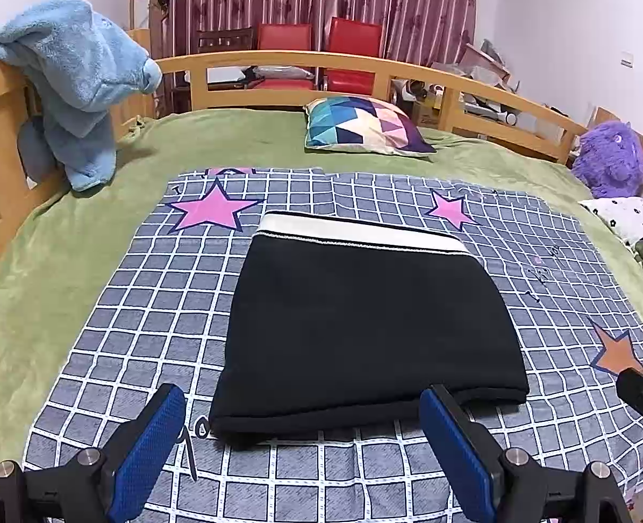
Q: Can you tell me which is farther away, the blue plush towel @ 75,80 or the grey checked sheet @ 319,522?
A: The blue plush towel
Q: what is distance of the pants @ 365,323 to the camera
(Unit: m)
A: 0.323 m
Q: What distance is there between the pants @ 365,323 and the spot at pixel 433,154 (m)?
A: 0.783 m
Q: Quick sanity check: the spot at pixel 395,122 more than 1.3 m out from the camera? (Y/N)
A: N
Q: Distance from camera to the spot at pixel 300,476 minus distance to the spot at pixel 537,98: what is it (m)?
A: -1.390 m
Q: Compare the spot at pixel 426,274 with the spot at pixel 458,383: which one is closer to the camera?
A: The spot at pixel 458,383
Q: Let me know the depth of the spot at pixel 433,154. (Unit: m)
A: 0.934 m
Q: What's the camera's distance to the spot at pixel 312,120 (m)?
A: 0.885 m
